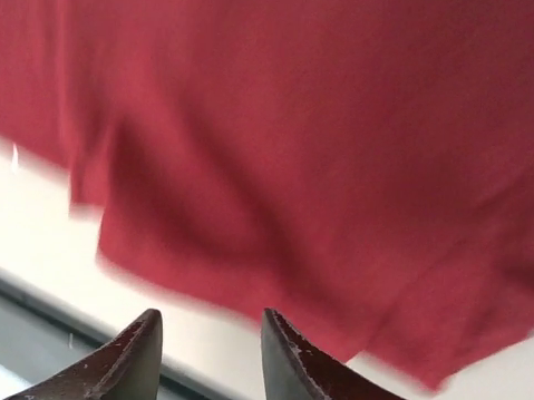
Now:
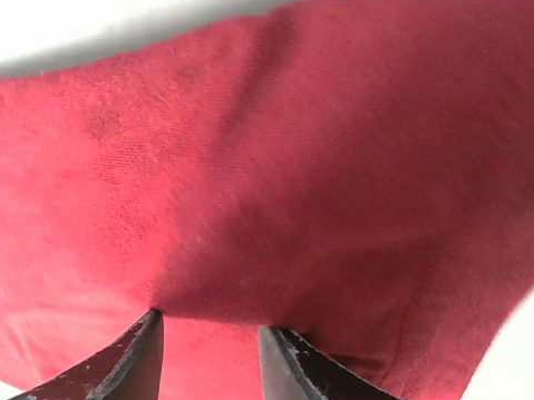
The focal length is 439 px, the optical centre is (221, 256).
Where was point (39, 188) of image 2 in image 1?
out of view
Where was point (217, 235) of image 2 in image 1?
out of view
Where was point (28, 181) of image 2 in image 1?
out of view
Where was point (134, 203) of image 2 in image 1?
out of view
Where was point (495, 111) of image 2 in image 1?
out of view
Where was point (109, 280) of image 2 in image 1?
out of view
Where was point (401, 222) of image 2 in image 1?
out of view
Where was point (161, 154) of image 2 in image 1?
out of view
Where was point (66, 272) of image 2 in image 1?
out of view
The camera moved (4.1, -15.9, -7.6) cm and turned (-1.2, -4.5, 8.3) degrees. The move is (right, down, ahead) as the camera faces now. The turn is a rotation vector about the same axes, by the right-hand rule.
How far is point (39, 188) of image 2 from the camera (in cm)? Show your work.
In image 1: out of view, so can't triangulate
Depth by eye ≈ 15.6 cm
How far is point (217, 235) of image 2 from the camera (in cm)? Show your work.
In image 1: out of view, so can't triangulate
Depth by eye ≈ 13.0 cm
